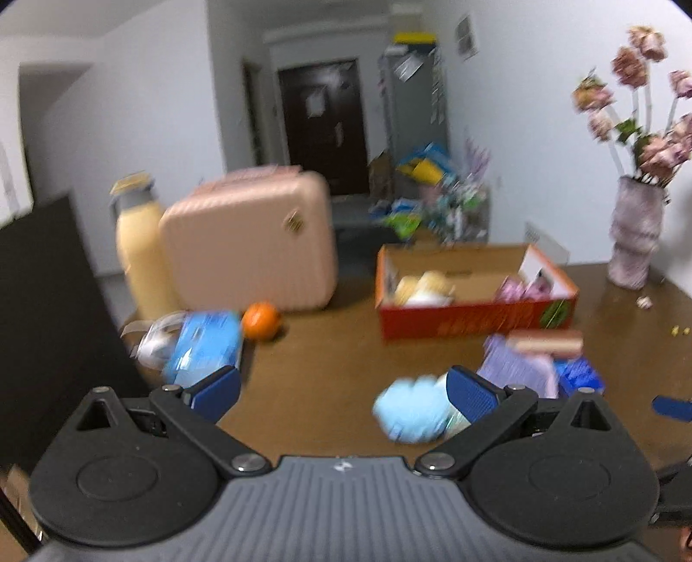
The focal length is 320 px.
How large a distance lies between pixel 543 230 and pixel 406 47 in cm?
226.9

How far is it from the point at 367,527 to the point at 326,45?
4.975m

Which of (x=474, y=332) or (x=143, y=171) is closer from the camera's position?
(x=474, y=332)

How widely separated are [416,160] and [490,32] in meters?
1.389

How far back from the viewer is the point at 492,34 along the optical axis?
126.1 cm

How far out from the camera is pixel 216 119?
2262 millimetres

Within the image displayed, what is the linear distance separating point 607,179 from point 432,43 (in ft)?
8.121

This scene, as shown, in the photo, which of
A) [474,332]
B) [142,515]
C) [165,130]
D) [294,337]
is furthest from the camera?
[165,130]

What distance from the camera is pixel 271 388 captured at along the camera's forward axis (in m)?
0.429

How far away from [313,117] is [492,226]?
3.345 metres

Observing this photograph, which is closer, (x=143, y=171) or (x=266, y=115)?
(x=143, y=171)

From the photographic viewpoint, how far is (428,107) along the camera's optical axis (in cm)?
256.9

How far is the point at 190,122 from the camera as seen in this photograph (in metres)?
2.250

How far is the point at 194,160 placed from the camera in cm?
241.6

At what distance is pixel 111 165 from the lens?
238.0 cm

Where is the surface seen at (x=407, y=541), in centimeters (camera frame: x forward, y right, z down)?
(3.8, 1.0, 3.9)

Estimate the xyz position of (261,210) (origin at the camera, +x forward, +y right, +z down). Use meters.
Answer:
(0.489, -0.131, -0.123)

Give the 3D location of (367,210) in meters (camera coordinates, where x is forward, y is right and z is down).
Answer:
(3.951, 0.287, -0.974)

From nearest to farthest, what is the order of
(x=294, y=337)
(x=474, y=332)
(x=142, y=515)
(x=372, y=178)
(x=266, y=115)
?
(x=142, y=515) < (x=474, y=332) < (x=294, y=337) < (x=266, y=115) < (x=372, y=178)

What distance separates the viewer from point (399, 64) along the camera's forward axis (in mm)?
2375

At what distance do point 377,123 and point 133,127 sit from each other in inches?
127.26

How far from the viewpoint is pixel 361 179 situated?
462.5cm

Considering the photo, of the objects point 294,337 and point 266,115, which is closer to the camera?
point 294,337
